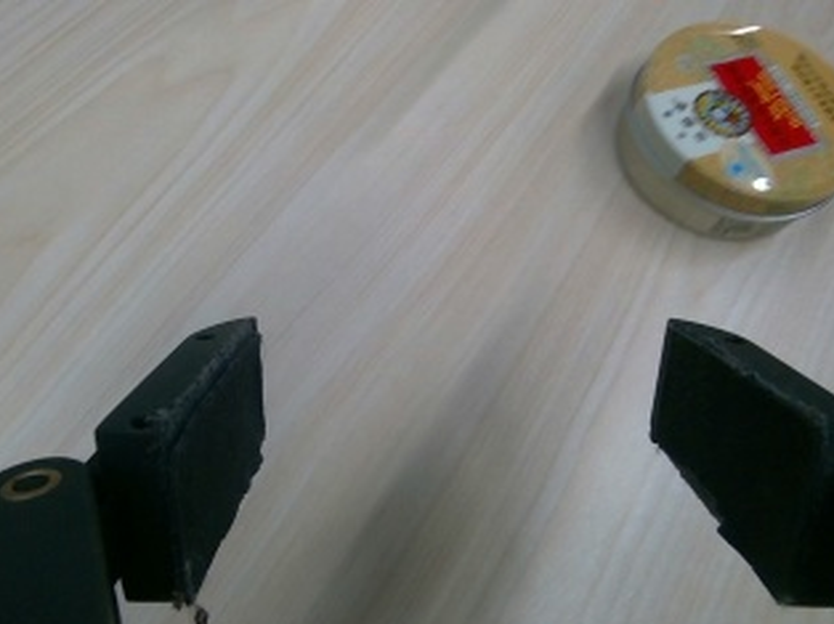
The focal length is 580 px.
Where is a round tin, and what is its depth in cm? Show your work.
Pixel: (742, 131)
Edge pixels: (644, 70), (832, 195)
Apparent size = √((832 - 644)² + (195 - 70)²) = 226 px
Actual size ≈ 6.6 cm
Depth = focal length × actual size / apparent size = 580 × 6.6 / 226 = 16.9 cm
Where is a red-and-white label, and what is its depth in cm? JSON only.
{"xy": [747, 80], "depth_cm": 17.9}
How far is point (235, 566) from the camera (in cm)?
14.0
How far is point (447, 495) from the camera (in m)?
0.150
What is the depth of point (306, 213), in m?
0.176
